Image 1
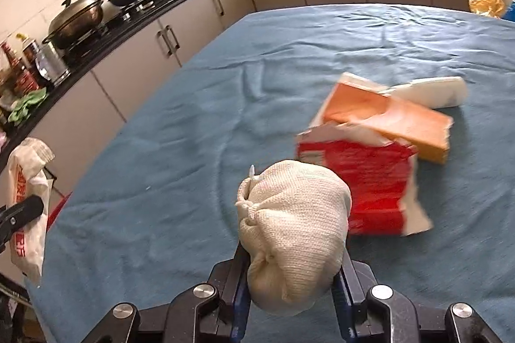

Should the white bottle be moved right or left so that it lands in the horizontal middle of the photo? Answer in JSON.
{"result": "left"}
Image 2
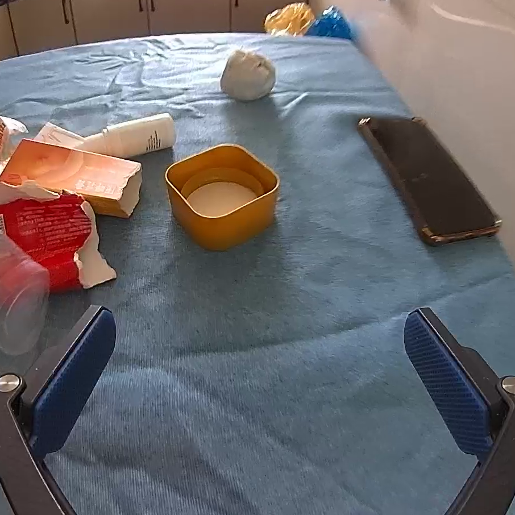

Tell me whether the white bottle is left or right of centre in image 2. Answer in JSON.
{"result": "left"}
